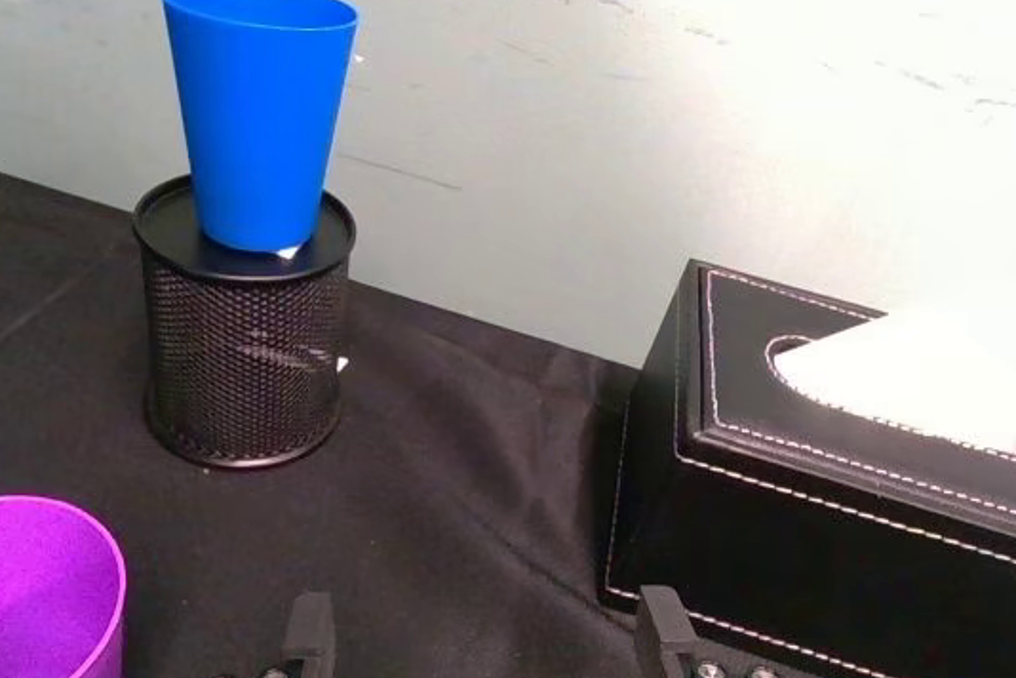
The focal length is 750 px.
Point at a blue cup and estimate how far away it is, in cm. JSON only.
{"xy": [261, 48], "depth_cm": 22.5}
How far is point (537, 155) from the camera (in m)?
0.647
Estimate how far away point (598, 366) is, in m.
0.424
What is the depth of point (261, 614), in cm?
27.1
